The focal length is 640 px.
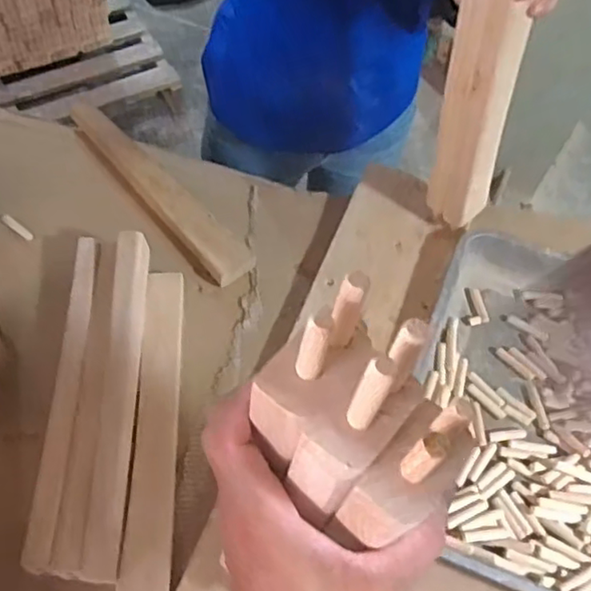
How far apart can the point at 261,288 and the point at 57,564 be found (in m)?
0.382

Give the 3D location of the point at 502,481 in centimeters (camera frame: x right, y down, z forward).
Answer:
(21.5, 19.4, 66.8)

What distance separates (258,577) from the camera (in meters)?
0.287

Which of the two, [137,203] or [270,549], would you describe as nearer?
[270,549]

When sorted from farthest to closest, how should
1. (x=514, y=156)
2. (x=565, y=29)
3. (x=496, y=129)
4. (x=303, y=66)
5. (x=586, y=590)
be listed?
(x=514, y=156) > (x=565, y=29) > (x=303, y=66) > (x=496, y=129) > (x=586, y=590)

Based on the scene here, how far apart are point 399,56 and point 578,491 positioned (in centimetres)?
57.0

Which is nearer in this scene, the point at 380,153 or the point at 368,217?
the point at 368,217

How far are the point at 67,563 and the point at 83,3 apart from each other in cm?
169.3

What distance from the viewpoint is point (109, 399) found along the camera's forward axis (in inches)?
25.23

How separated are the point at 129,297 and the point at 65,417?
14.5cm

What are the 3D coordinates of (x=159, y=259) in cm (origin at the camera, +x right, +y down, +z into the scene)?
(-17.1, -4.4, 79.3)

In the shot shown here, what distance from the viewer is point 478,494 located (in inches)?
25.80

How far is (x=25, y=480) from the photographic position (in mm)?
628

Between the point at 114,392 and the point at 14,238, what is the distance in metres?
0.273

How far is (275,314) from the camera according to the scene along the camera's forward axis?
2.500ft

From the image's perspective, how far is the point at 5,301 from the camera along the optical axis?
28.85 inches

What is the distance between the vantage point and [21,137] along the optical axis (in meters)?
0.870

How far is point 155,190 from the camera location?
2.685 ft

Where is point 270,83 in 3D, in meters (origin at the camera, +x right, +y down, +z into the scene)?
(-0.035, -0.277, 0.863)

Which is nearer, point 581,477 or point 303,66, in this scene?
point 581,477

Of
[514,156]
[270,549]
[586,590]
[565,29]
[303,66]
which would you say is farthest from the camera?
[514,156]

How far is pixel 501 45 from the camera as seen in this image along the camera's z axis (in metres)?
0.586

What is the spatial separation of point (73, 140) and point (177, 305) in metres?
0.313
